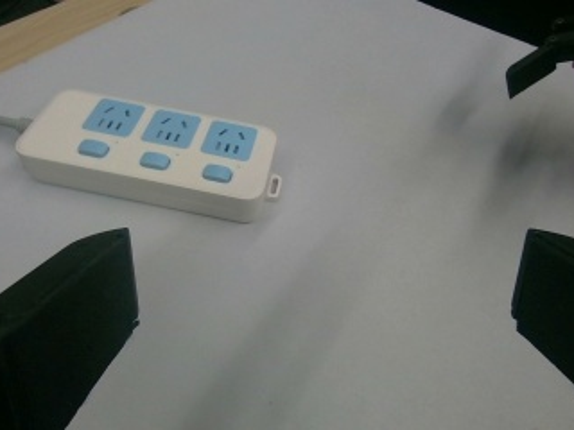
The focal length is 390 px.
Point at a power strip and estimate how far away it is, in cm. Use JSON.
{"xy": [160, 156], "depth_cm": 25.7}
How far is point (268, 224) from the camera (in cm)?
27.6
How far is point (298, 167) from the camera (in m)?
0.31
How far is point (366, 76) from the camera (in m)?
0.40
